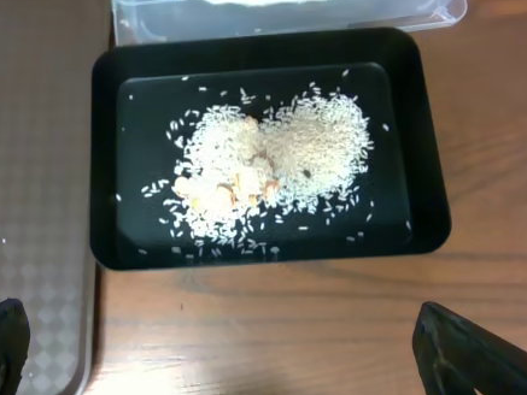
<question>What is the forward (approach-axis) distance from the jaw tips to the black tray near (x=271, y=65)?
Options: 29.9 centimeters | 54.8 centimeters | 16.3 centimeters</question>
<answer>29.9 centimeters</answer>
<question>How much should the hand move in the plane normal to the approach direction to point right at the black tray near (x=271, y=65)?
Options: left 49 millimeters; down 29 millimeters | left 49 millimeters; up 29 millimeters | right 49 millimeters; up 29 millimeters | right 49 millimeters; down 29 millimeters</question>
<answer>right 49 millimeters; up 29 millimeters</answer>
